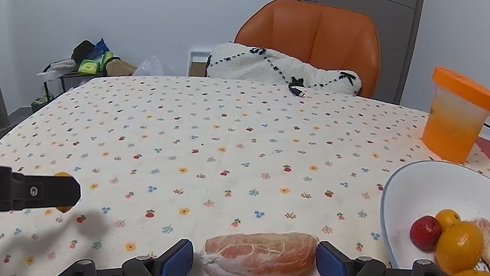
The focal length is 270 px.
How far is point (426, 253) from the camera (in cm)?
16.4
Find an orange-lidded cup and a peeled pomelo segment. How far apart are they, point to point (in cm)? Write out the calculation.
Orange-lidded cup: pixel (458, 114), depth ≈ 25.9 cm
Peeled pomelo segment: pixel (260, 258), depth ≈ 13.1 cm
Gap in the image plane ≈ 27.7 cm
Depth gap = 25.9 − 13.1 = 12.8 cm
Straight-line distance = √(gap in the image plane² + depth gap²) = √(27.7² + 12.8²) = 30.5 cm
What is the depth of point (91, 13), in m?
1.371
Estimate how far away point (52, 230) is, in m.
0.162
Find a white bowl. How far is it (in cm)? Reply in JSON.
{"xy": [464, 183], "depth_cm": 20.0}
